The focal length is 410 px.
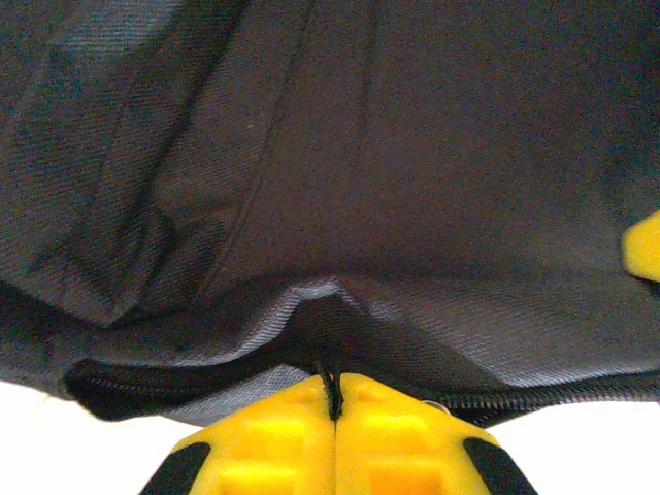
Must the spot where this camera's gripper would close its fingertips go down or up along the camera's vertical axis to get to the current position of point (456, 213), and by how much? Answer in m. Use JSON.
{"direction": "up", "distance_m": 0.048}

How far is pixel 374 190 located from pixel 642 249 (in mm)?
94

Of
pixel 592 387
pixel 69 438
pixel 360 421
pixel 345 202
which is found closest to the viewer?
pixel 360 421

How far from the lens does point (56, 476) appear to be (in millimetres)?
224

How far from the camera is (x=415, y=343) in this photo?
0.137m

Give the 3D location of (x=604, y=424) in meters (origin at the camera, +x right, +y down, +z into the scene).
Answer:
(0.159, 0.104, 0.233)

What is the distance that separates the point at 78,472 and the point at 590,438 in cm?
29.2

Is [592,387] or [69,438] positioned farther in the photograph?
[69,438]

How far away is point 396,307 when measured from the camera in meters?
0.140

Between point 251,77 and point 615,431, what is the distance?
0.276 metres

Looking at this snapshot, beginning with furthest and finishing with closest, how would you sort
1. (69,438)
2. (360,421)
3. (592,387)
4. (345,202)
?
(69,438) → (345,202) → (592,387) → (360,421)

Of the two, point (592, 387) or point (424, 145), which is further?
point (424, 145)

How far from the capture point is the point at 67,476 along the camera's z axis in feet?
0.736

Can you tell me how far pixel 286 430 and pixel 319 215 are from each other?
104 millimetres

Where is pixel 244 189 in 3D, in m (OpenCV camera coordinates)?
(-0.035, -0.023, 0.165)

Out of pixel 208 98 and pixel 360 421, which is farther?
pixel 208 98

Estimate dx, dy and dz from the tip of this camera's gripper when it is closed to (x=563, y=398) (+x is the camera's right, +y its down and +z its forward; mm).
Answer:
(71, 13, 32)

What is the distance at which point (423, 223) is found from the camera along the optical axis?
166mm

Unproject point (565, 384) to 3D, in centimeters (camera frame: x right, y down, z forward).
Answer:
(7.4, 4.4, 12.7)

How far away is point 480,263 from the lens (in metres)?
0.159

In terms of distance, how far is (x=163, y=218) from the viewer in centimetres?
15.8

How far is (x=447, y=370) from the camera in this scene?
0.441 ft

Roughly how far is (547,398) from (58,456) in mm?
252

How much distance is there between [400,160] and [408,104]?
2.7cm

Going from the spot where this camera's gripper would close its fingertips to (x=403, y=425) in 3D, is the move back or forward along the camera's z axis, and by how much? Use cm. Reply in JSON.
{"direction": "back", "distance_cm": 2.2}

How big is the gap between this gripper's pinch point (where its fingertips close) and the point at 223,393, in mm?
60

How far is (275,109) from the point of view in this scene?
174 millimetres
